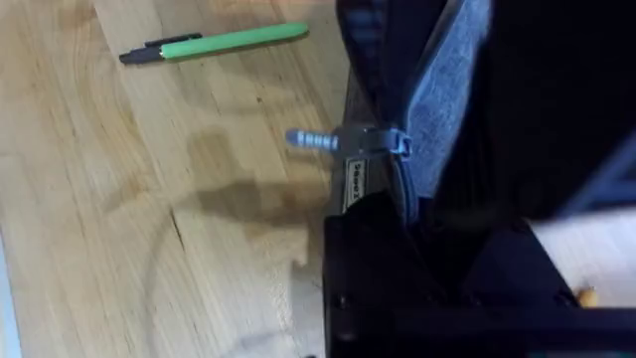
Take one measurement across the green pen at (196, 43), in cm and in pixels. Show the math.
True span ≈ 14.7 cm
Edges: (119, 57), (306, 24)
Span in the image = √((306 - 119)² + (57 - 24)²) = 190 px
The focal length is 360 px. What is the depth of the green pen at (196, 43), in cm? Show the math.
Depth = focal length × true span / span in the image = 360 × 14.7 / 190 = 27.9 cm
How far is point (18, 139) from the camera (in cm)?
28.2
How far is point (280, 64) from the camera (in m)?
0.285
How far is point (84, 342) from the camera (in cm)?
26.2
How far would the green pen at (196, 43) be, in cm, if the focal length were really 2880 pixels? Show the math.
Depth = focal length × true span / span in the image = 2880 × 14.7 / 190 = 222.8 cm
